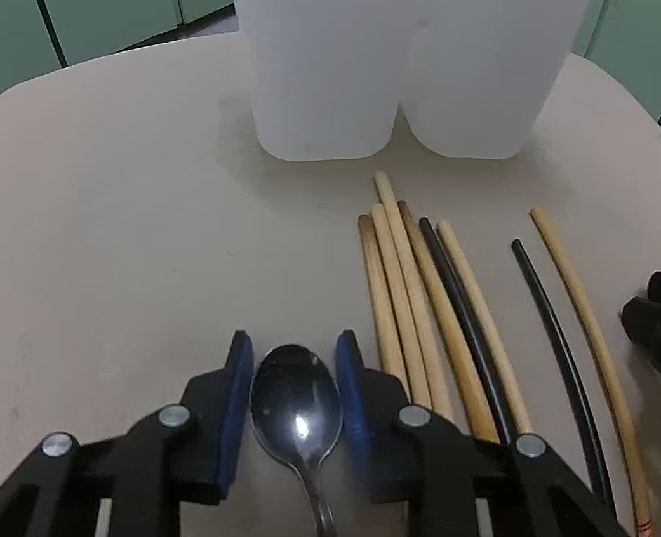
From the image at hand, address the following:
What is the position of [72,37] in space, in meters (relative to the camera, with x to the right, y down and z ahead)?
(-0.878, -0.798, 0.955)

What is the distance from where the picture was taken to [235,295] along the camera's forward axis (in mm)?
141

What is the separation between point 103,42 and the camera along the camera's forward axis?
3.469 ft

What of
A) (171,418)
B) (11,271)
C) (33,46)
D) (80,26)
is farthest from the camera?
(80,26)

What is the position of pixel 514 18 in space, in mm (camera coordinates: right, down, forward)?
(71, -91, 113)

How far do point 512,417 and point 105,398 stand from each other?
14.2cm

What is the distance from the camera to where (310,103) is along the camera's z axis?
146mm

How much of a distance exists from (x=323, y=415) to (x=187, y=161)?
0.136m

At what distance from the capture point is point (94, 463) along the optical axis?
2.51 inches

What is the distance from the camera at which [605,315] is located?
142 mm

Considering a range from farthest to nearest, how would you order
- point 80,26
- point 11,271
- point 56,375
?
1. point 80,26
2. point 11,271
3. point 56,375

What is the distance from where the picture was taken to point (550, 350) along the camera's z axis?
0.133m

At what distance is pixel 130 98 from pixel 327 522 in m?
0.246

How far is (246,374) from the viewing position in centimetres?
10.7

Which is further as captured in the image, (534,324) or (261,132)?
(261,132)

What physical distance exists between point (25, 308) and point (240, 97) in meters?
0.161

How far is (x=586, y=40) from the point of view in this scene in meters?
1.017

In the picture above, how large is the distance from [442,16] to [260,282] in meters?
0.124

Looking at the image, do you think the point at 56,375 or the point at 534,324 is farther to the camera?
the point at 534,324

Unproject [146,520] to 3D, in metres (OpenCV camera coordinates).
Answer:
(-0.029, 0.042, 0.049)

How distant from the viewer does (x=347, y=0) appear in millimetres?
106

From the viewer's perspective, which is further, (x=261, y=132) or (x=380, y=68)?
(x=261, y=132)

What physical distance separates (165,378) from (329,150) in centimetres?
11.7
